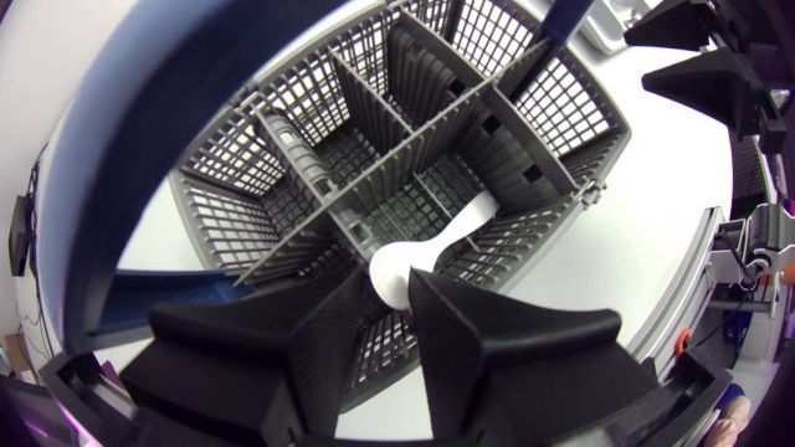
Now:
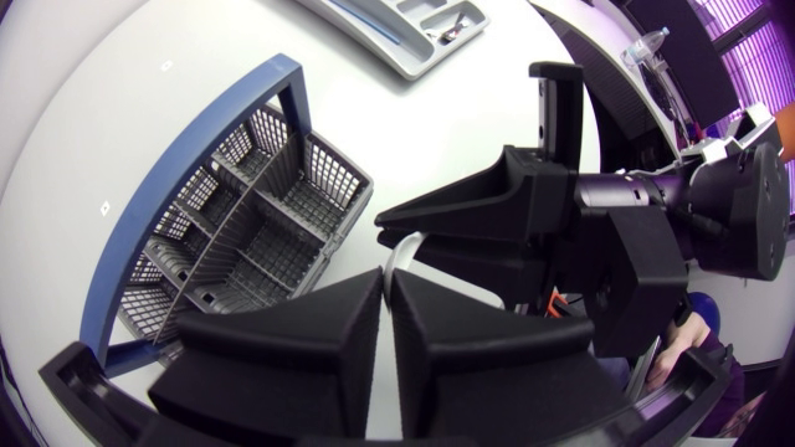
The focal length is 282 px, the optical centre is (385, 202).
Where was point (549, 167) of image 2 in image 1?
moved
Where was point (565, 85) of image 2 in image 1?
moved
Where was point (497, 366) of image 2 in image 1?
on the gripper
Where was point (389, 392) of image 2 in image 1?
hidden
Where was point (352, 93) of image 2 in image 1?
hidden
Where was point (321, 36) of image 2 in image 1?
out of view
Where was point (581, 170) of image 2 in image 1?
[719, 209]
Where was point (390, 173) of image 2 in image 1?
hidden
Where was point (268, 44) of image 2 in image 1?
out of view
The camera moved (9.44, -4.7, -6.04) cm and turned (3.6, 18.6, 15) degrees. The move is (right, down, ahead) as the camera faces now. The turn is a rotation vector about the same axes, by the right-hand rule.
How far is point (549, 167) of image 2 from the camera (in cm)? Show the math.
Match in image 1: it moved, so can't triangulate
Estimated depth ~ 10.9 cm
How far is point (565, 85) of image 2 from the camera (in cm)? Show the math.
Match in image 1: it moved, so can't triangulate
Estimated depth ~ 9.6 cm
